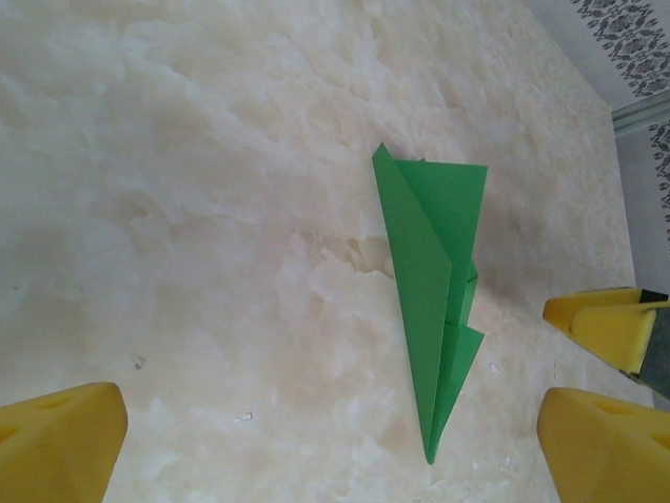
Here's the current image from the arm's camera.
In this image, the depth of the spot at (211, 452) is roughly 18.3 centimeters.
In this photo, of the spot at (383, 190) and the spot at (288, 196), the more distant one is the spot at (383, 190).
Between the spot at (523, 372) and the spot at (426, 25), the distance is 32.8 centimeters.
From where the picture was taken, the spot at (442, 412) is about 26.9 centimeters away.
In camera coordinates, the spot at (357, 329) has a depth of 25.4 centimeters.
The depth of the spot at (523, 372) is 37.6 centimeters.
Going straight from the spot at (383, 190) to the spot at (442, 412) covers 15.3 centimeters.
